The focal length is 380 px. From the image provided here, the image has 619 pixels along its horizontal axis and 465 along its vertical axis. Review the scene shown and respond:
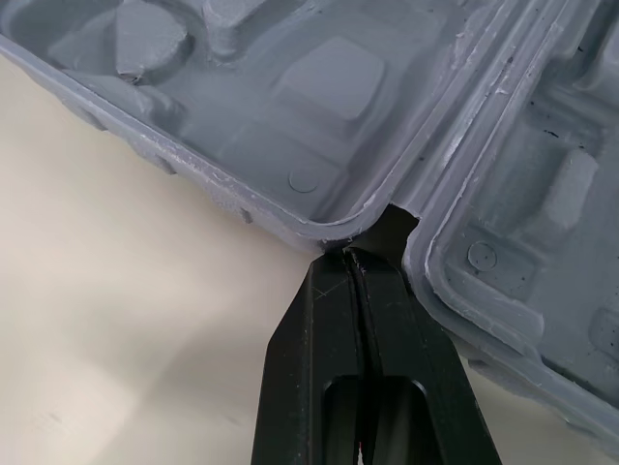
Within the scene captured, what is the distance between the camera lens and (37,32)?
0.100 meters

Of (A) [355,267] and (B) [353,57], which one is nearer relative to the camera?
(A) [355,267]

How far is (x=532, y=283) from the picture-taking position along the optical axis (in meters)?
0.099

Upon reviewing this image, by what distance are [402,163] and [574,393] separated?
0.059 meters

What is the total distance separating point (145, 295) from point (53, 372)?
0.026m

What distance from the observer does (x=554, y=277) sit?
102 millimetres

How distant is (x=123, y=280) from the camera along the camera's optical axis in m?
0.095

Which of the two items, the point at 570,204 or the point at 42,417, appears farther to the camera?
the point at 570,204

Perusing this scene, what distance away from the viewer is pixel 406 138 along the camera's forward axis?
0.100m

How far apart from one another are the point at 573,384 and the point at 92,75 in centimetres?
13.5

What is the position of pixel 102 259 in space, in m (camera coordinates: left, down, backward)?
(0.053, 0.007, -0.095)

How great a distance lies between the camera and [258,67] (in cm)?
11.2

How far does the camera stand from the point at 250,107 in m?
0.107

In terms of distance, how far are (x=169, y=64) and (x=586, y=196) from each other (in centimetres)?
12.5

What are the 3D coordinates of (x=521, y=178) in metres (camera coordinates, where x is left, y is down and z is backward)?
(-0.060, -0.015, -0.108)

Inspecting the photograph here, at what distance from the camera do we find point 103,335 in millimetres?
91

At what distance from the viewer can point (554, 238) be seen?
104 millimetres

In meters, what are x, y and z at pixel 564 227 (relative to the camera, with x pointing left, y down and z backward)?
(-0.069, -0.001, -0.104)

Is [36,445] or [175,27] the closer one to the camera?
[36,445]

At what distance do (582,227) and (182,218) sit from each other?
109mm
